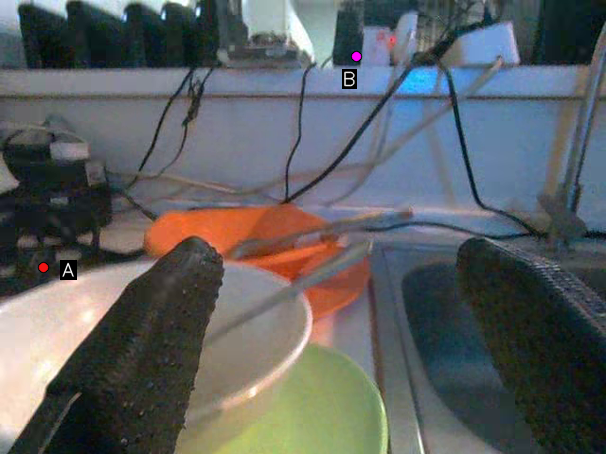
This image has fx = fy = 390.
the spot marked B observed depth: 57.5 cm
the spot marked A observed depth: 39.8 cm
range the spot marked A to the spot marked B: 49.3 cm
